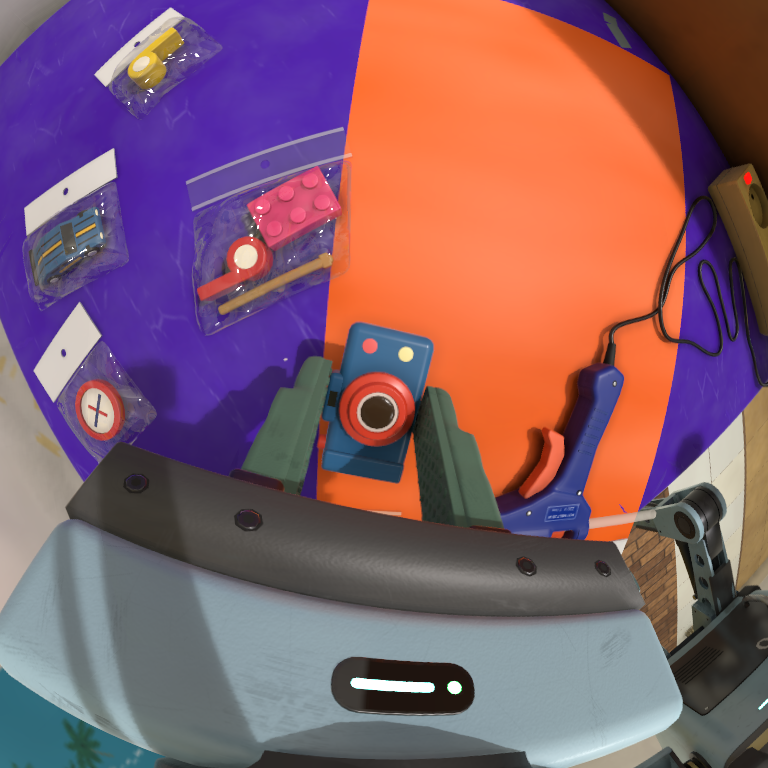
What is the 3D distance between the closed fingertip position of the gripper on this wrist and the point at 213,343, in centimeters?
9.9

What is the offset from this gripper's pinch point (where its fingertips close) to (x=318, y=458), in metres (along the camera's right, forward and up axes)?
(-0.033, 0.055, -0.038)

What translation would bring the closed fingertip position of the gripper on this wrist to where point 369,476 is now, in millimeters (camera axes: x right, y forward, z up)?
(-2, -3, -33)

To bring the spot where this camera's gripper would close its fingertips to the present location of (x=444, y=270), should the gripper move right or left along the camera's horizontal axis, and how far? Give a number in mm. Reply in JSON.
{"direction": "right", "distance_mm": 36}

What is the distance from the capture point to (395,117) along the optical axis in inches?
6.79

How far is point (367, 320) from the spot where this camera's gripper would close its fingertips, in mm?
56

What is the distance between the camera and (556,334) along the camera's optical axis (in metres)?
0.20

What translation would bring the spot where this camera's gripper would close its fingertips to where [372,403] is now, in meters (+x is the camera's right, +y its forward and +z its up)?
(0.000, -0.014, -0.003)

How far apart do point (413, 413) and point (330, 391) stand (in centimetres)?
3.3

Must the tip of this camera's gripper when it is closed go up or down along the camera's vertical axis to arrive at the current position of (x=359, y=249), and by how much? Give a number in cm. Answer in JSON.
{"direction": "up", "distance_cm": 7.3}

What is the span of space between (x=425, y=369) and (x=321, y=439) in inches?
1.97

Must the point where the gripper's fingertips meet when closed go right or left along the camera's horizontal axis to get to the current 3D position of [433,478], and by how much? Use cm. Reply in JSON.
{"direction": "right", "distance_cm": 1.9}

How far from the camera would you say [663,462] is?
9.20 inches

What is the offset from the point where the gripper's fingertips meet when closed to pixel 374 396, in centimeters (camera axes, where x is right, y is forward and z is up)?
(0.1, -1.4, -0.1)

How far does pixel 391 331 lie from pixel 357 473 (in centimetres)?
5.8

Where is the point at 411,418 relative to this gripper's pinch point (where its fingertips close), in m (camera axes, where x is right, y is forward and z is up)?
(0.015, -0.009, -0.009)

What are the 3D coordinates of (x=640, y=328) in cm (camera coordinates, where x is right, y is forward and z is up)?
(17.0, 20.9, 3.7)

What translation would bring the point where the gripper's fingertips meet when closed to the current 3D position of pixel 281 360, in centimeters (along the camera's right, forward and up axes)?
(-5.0, 4.2, 1.6)

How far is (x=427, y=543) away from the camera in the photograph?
0.06 m

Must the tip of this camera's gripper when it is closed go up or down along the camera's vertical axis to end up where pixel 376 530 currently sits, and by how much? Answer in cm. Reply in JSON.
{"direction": "down", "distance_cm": 2.1}
